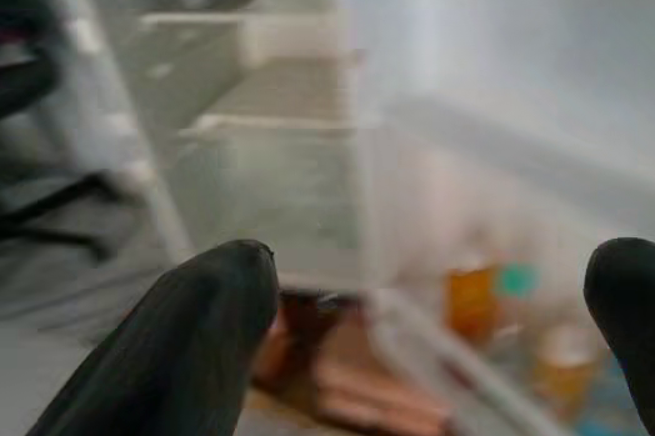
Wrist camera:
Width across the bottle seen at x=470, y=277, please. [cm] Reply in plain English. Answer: Measured across, the bottle seen at x=470, y=277 comes to 5 cm.
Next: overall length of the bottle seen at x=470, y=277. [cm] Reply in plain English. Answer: Measured end to end, the bottle seen at x=470, y=277 is approximately 11 cm.
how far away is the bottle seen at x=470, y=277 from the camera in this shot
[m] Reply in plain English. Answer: The estimated depth of the bottle seen at x=470, y=277 from the camera is 0.51 m.
